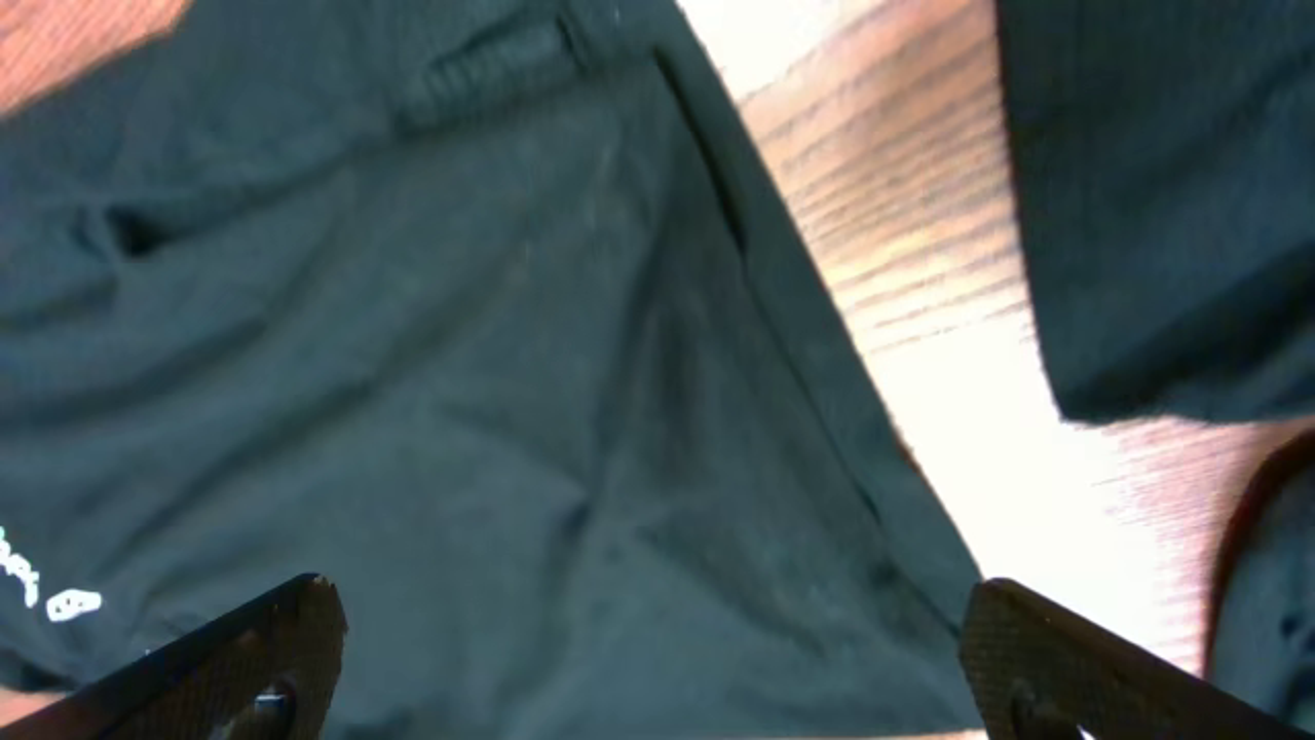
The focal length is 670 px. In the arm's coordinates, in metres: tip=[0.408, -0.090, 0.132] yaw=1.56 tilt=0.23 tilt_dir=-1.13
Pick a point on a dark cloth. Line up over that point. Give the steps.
Dark cloth: pixel (1157, 89)
Where the gripper would land: (742, 265)
Offset right in the picture ≈ 0.098 m
Offset up in the picture ≈ 0.056 m
Picture right, in the arm's axes = (cos(yaw), sin(yaw)) = (cos(1.56), sin(1.56)) = (0.011, 1.000)
Picture up, in the arm's axes = (-sin(yaw), cos(yaw)) = (-1.000, 0.011)
Move = offset right × picture right + offset up × picture up = 0.098 × (0.011, 1.000) + 0.056 × (-1.000, 0.011) = (-0.055, 0.099) m
Target = tip + move = (0.408, -0.090) + (-0.055, 0.099) = (0.353, 0.009) m
Length of the move = √((-0.055)² + 0.099²) = 0.113 m
Lined up before moving (within 0.02 m)? 0.113 ≥ 0.02, so no
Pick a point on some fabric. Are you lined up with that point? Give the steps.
Fabric: pixel (426, 352)
Where the gripper would land: (742, 265)
Offset right in the picture ≈ -0.117 m
Offset up in the picture ≈ -0.043 m
Picture right, in the arm's axes = (cos(yaw), sin(yaw)) = (cos(1.56), sin(1.56)) = (0.011, 1.000)
Picture up, in the arm's axes = (-sin(yaw), cos(yaw)) = (-1.000, 0.011)
Move = offset right × picture right + offset up × picture up = -0.117 × (0.011, 1.000) + (-0.043) × (-1.000, 0.011) = (0.042, -0.117) m
Target = tip + move = (0.408, -0.090) + (0.042, -0.117) = (0.450, -0.207) m
Length of the move = √(0.042² + (-0.117)²) = 0.124 m
Lined up (within 0.02 m)? 0.124 ≥ 0.02, so no
